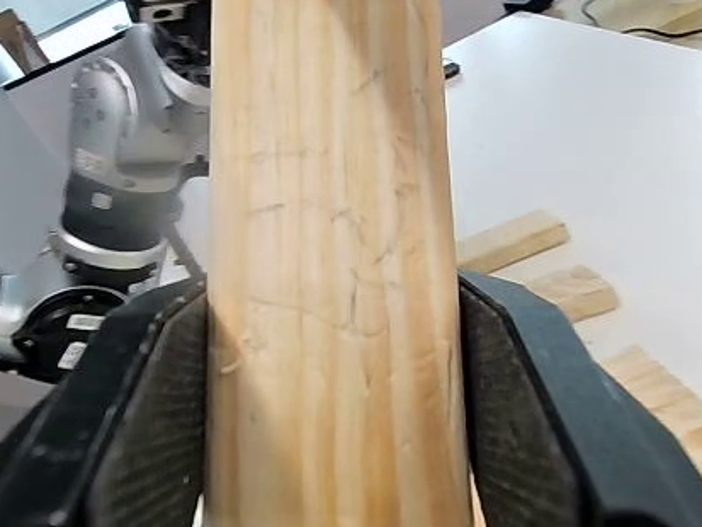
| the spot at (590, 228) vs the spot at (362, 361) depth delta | 35.3 centimeters |
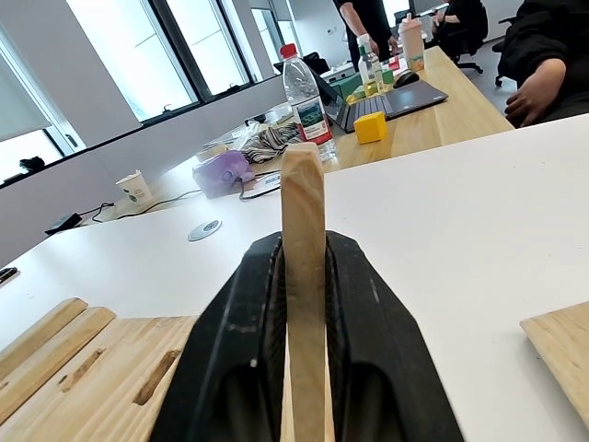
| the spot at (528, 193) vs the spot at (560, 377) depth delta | 13.3 centimeters |
